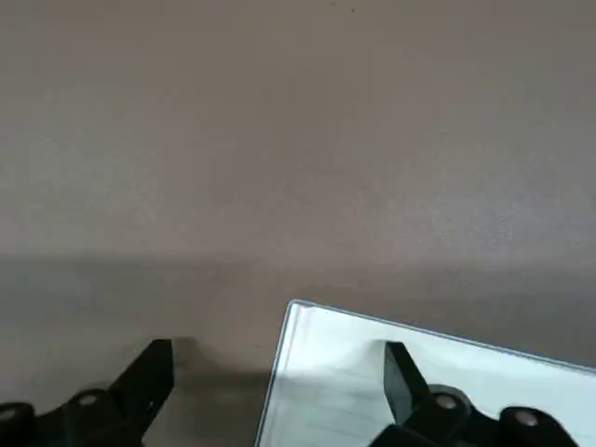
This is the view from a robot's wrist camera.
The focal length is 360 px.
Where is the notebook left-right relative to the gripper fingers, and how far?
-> 2 centimetres to the right
